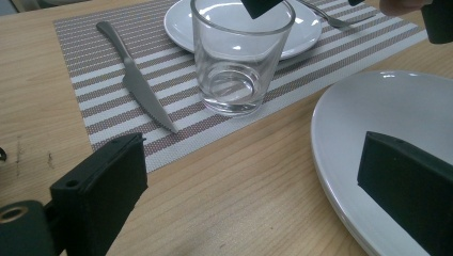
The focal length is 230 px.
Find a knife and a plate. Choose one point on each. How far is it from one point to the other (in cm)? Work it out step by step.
Knife: at (134, 81), depth ≈ 23.1 cm
Plate: at (395, 104), depth ≈ 21.6 cm
Difference across the image ≈ 25.3 cm
Depth difference = 23.1 − 21.6 = 1.5 cm
Total distance = √(difference across the image² + depth difference²) = √(25.3² + 1.5²) = 25.3 cm
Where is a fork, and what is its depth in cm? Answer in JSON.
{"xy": [337, 24], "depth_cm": 33.2}
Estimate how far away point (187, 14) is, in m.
0.319
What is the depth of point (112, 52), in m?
0.272
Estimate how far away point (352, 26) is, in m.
0.333
